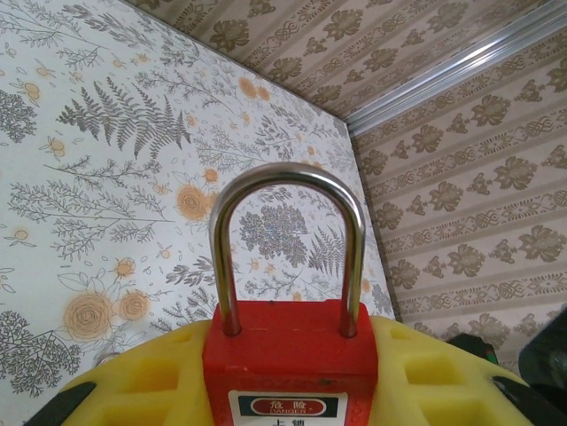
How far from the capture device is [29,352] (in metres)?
0.267

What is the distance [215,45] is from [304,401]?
62.0 cm

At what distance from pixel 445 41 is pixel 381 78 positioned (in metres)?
0.140

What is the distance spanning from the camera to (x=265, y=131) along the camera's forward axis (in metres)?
0.596

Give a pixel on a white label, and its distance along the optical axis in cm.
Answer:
(293,410), 7.6 cm

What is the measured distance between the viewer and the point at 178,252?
39.5 cm

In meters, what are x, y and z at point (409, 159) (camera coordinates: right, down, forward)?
(0.290, -0.127, 0.810)

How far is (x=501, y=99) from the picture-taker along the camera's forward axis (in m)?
0.694

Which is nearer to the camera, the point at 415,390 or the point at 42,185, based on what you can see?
the point at 415,390

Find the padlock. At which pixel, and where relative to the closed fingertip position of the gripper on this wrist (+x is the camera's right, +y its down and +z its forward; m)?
(291, 354), offset (-0.001, -0.004, -0.020)

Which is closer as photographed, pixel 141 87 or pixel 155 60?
pixel 141 87

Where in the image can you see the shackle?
(287,191)

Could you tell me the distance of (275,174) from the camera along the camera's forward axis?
0.205ft

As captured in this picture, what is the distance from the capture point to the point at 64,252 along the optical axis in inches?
12.08

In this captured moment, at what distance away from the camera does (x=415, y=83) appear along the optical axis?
2.570 feet

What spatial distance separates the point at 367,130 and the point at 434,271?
385 millimetres

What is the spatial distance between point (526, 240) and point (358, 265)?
720 mm

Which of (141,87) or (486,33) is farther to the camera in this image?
(486,33)

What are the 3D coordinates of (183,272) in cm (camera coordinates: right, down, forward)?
(-11.7, 6.7, 39.1)

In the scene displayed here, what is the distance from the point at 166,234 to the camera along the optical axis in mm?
390
